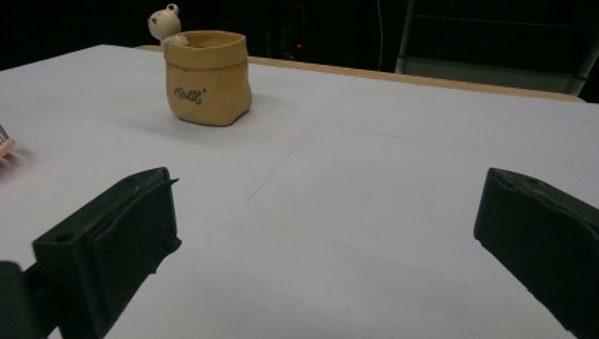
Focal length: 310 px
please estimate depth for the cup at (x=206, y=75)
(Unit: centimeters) The range from the camera to the cup at (x=206, y=75) is 28 cm.
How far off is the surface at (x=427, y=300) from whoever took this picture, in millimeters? In camera coordinates, the surface at (x=427, y=300) has a depth of 152 mm.
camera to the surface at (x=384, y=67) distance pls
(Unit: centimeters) The depth of the surface at (x=384, y=67) is 164 cm.
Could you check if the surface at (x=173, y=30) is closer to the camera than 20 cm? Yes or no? No
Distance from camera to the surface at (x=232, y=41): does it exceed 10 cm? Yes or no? Yes
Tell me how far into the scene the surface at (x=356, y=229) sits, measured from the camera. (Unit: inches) The surface at (x=356, y=229) sits 8 in from the camera.
